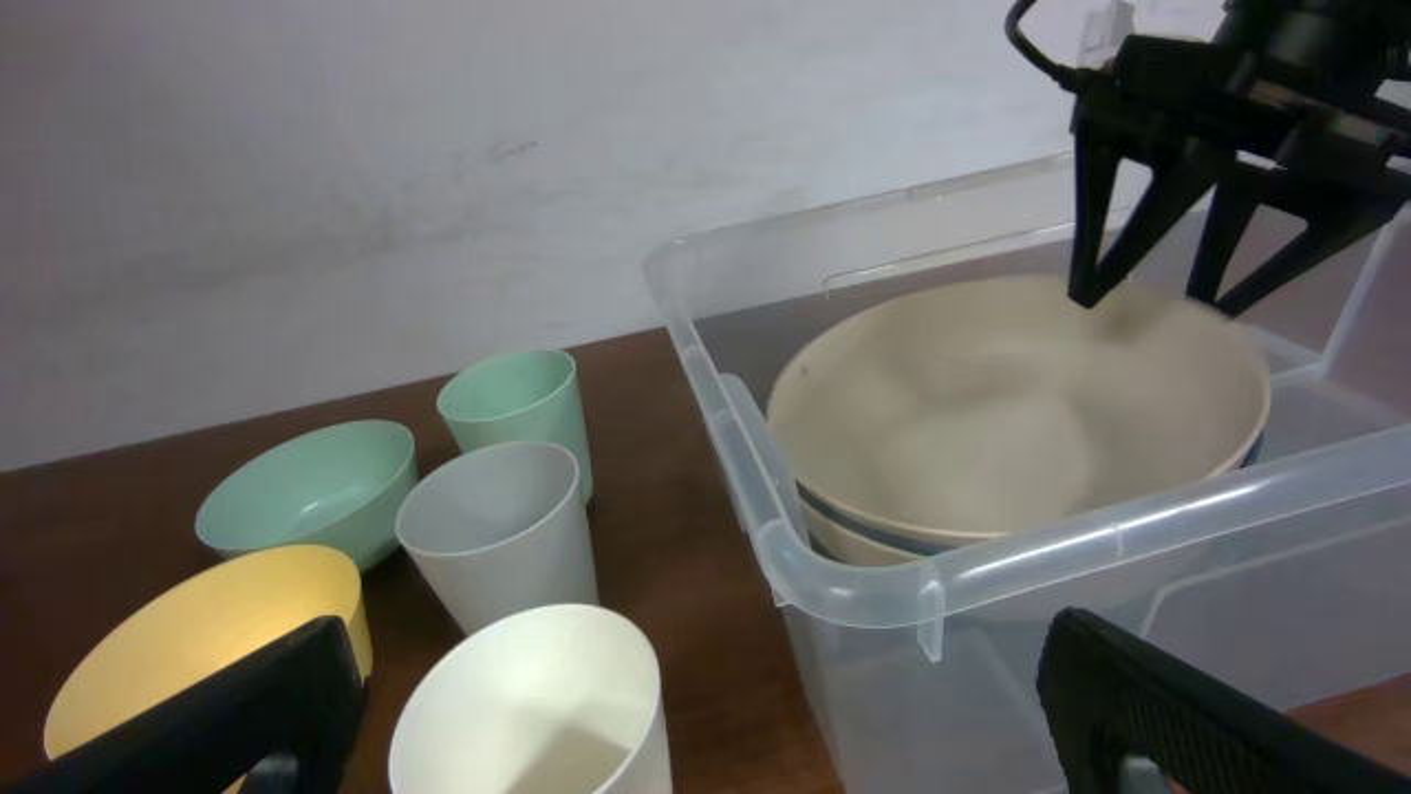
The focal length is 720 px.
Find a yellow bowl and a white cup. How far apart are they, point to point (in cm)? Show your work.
Yellow bowl: pixel (267, 592), depth: about 34.0 cm
White cup: pixel (492, 519), depth: about 33.2 cm
Offset in the image plane: about 11.7 cm
Depth offset = 34.0 - 33.2 = 0.8 cm
Distance = sqrt(offset in the image plane^2 + depth offset^2) = sqrt(11.7^2 + 0.8^2) = 11.7 cm
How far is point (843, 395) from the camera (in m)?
0.370
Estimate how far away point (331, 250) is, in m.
0.563
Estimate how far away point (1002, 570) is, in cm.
15.7
